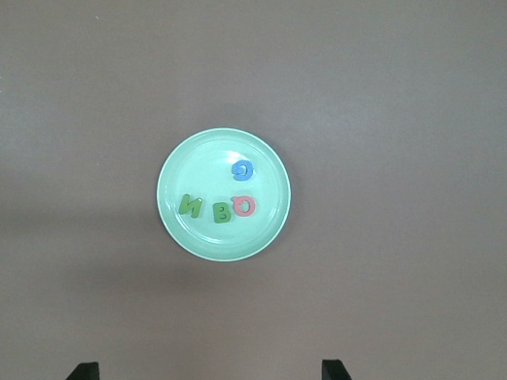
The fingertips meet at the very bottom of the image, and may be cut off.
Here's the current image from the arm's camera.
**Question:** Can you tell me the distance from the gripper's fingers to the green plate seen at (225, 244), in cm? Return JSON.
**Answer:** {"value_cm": 42.4}

